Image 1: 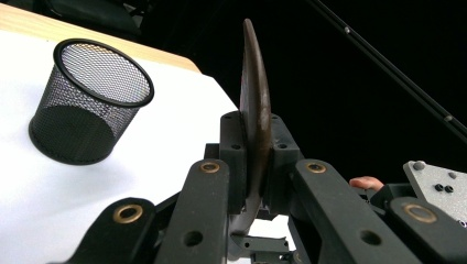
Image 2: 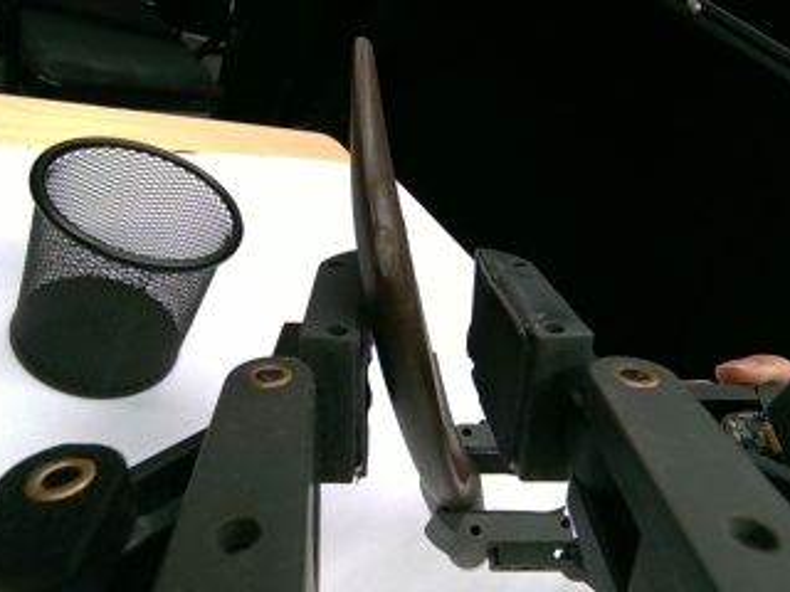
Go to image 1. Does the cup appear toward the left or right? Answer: Left.
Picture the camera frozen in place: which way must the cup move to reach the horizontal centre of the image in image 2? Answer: Right.
